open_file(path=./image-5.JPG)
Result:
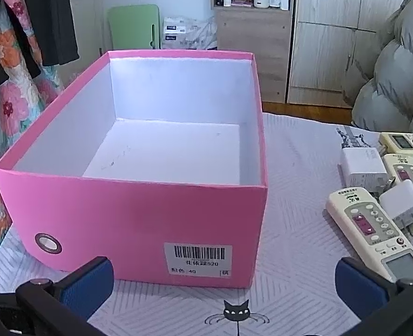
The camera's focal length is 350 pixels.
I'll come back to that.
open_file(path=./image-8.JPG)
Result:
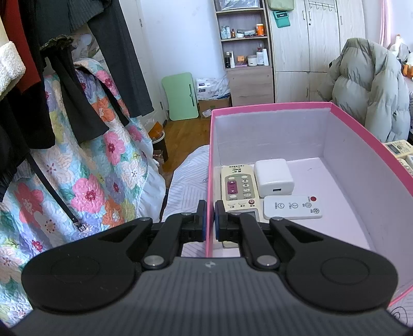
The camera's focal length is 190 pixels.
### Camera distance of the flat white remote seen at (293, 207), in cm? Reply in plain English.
The camera is 23.0 centimeters from the flat white remote seen at (293, 207).

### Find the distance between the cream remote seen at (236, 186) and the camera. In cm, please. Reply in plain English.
The cream remote seen at (236, 186) sits about 26.8 centimeters away.

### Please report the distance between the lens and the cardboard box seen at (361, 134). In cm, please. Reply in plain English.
The cardboard box seen at (361, 134) sits about 18.7 centimeters away.

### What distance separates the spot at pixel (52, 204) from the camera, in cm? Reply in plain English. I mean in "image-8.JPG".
48.1 centimeters, roughly.

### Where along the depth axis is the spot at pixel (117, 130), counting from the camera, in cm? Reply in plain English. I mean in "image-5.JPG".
Depth: 48.0 centimeters.

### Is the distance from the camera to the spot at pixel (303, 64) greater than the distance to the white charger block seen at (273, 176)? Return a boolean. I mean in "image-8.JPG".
true

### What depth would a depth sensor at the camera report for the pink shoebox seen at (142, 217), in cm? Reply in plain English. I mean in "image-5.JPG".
It's 23.1 centimeters away.

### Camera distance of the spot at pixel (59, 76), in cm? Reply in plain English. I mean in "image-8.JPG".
The depth is 55.0 centimeters.

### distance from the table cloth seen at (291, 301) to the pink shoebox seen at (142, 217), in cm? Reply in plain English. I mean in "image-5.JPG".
The distance is about 13.6 centimeters.

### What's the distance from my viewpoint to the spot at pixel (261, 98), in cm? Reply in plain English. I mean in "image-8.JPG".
Estimated at 183.3 centimeters.

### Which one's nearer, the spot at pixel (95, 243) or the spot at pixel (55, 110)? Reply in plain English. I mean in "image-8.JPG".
It looks like the spot at pixel (95, 243) is nearer.

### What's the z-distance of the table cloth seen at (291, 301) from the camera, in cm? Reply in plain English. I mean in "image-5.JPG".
It's 25.9 centimeters away.

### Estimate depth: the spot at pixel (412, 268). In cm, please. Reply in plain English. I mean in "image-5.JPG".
Estimated at 25.7 centimeters.

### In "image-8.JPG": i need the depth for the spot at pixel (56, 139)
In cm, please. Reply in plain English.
Looks like 47.4 centimeters.

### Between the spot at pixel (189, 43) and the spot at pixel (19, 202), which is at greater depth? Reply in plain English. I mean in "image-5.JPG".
It's the spot at pixel (189, 43).

